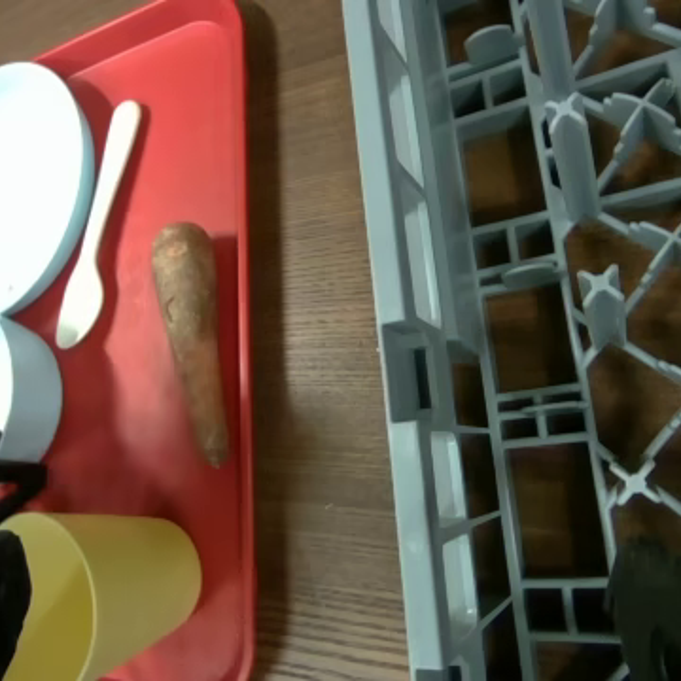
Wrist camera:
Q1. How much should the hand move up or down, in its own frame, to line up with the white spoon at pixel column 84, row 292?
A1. Down 5.6 centimeters.

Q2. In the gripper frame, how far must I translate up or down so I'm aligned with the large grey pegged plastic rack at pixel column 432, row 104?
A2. Up 5.4 centimeters.

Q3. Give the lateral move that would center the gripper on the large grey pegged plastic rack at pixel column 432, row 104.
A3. Right 4.5 centimeters.

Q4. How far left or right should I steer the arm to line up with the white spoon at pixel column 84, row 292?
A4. Left 14.3 centimeters.

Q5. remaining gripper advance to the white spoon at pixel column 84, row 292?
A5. About 27.4 centimeters.

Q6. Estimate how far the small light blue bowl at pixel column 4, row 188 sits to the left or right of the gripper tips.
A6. Left 22.6 centimeters.

